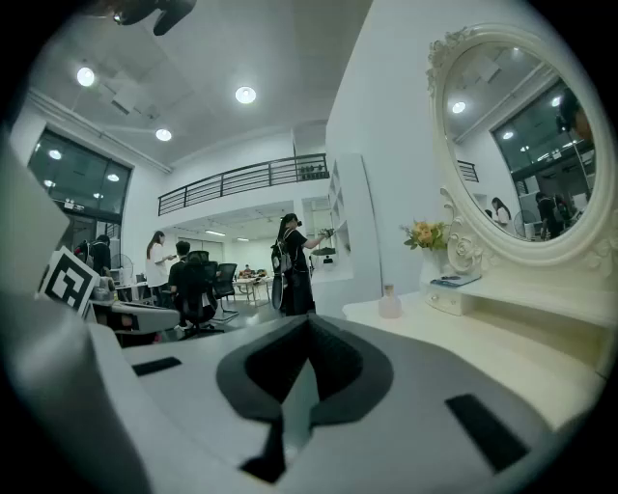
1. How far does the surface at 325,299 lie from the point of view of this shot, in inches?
45.0 inches from the camera.
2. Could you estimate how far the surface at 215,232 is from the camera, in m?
That's 4.659 metres.
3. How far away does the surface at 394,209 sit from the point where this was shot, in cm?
Looks like 84.1 centimetres.
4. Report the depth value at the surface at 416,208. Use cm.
The camera is 62.3 centimetres from the surface at 416,208.
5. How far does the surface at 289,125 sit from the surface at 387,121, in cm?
I get 400.8 centimetres.
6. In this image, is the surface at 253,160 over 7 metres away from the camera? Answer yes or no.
no
